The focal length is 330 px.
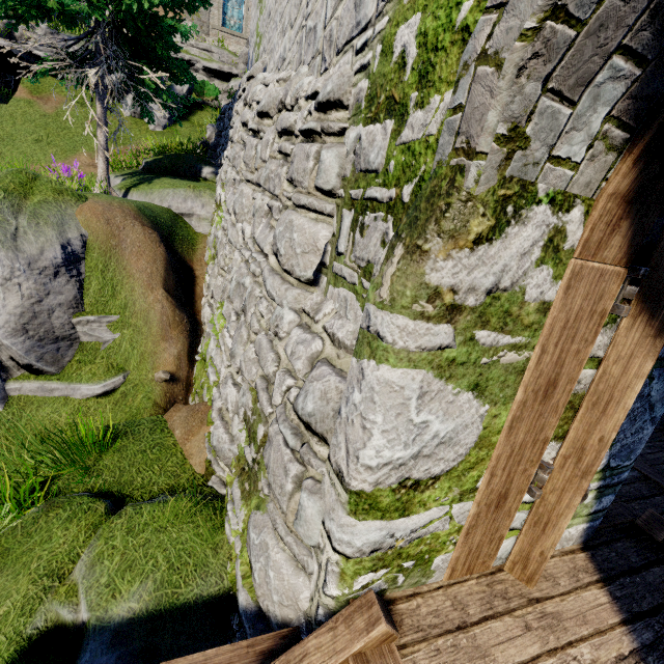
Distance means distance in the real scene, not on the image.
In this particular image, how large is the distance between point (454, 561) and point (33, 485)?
4587 millimetres

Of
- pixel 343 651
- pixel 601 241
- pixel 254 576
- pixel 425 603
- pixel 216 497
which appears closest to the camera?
pixel 601 241

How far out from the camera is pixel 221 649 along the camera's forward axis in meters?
2.08

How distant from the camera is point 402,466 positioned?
1.68 meters

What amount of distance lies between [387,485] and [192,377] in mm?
4998

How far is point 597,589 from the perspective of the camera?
235 centimetres

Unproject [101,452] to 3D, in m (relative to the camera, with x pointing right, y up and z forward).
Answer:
(-2.90, -1.52, 4.17)

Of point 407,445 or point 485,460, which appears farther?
point 485,460

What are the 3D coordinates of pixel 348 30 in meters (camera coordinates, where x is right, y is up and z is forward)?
(0.13, 2.49, 2.75)

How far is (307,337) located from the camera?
2680 mm

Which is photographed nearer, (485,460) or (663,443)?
(485,460)

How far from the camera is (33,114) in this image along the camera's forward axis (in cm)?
1373

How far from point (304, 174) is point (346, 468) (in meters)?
2.51

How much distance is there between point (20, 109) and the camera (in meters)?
13.6

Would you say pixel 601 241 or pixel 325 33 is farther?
pixel 325 33

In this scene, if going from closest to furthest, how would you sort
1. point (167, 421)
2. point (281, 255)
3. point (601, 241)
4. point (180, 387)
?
point (601, 241) → point (281, 255) → point (167, 421) → point (180, 387)

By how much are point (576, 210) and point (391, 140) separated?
3.55 ft

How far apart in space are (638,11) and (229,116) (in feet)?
39.0

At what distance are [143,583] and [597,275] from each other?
4.09 metres

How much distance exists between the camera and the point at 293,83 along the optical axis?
396 centimetres

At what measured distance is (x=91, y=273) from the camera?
5.43 m

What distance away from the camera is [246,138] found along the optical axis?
218 inches

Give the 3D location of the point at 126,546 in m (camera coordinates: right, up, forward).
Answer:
(-1.95, -2.03, 3.15)
